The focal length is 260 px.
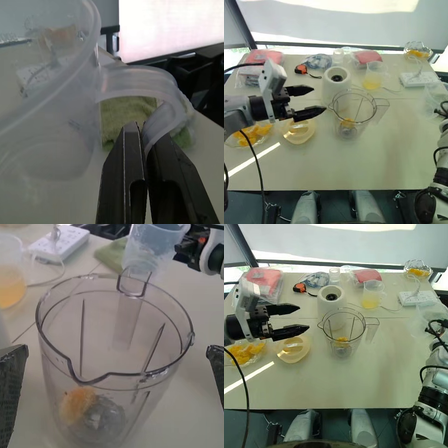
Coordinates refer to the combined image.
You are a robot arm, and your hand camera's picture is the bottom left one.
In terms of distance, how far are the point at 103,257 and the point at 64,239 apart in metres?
0.112

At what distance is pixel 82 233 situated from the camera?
696mm

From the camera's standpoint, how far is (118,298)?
0.274m

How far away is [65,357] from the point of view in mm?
171

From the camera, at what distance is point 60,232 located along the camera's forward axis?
0.680 meters

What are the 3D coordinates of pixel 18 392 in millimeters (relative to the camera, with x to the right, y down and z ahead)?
(-32, 19, 87)

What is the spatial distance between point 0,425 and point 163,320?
0.659ft

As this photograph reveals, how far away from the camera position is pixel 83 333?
0.298m

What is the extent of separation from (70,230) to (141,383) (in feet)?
2.084

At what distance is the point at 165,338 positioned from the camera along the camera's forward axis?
24.8 cm

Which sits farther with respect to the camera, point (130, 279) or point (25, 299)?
point (25, 299)

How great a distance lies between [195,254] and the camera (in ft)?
1.385

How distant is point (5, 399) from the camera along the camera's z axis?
75 mm

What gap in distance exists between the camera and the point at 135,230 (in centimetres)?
38.3

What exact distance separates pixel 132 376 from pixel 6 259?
36.3 centimetres

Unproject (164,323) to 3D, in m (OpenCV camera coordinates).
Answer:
(0.049, -0.012, 0.251)

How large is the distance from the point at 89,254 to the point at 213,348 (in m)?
0.627

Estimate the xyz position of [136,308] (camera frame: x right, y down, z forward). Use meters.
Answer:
(0.025, -0.029, 0.274)

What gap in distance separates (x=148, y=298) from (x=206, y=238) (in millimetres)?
213
